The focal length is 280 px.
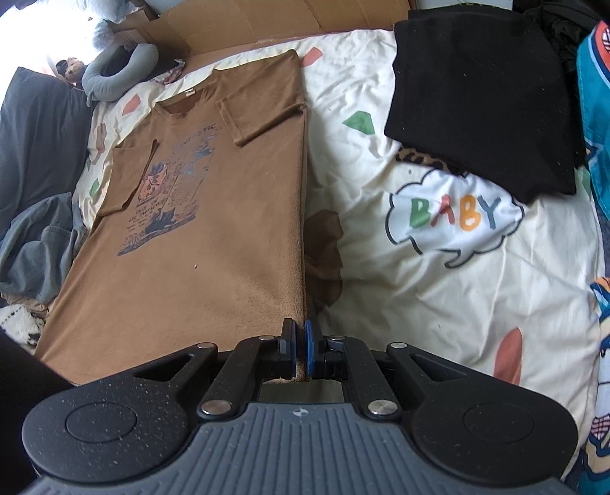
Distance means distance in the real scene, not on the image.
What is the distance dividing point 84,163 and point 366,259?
1.04 m

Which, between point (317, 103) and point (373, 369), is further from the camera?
point (317, 103)

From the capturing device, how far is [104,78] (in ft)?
2.05

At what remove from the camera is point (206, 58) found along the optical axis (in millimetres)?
720

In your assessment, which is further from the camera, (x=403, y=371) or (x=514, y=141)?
(x=514, y=141)

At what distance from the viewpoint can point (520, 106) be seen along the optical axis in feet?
0.77

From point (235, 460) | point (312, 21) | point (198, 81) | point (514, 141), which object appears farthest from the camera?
point (198, 81)

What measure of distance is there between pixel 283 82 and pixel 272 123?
13.3cm

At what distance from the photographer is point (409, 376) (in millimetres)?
70

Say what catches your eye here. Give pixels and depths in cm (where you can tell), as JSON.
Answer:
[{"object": "cream bedsheet", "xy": [439, 305], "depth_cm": 28.4}, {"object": "brown T-shirt", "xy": [214, 244]}, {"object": "folded black garment", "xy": [484, 95], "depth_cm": 25.2}]

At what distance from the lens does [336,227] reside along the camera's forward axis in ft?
1.14

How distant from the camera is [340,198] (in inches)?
14.02

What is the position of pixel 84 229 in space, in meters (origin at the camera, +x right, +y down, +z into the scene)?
(-0.596, -0.086, 0.611)

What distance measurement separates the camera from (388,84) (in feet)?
1.27

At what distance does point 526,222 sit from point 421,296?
167 millimetres

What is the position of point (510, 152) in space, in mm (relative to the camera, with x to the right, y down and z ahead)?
(248, -129, 251)

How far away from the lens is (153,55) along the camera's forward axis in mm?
670

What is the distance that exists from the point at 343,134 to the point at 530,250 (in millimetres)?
309
